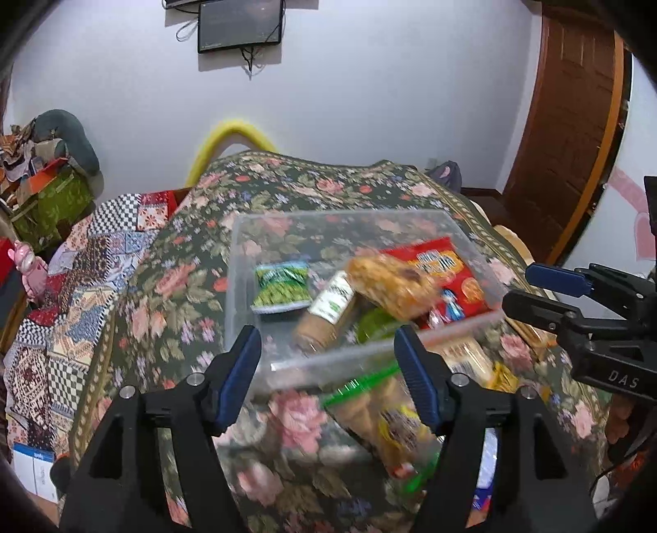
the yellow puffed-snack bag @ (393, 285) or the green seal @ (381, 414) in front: The green seal
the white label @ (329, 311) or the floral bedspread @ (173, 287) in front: The white label
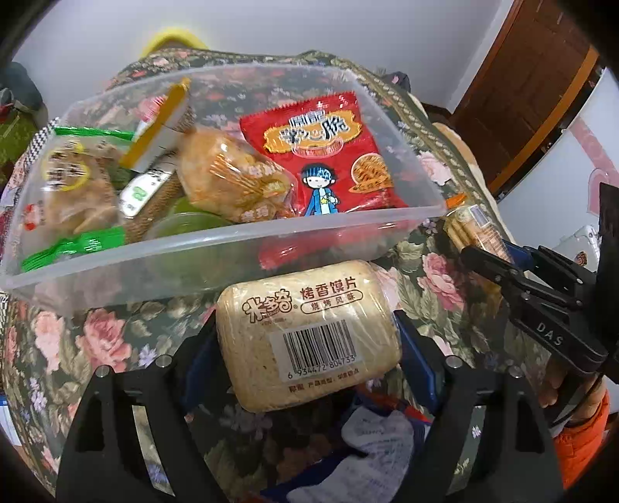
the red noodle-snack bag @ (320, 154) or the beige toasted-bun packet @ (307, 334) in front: The beige toasted-bun packet
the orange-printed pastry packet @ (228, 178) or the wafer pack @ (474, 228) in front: The orange-printed pastry packet
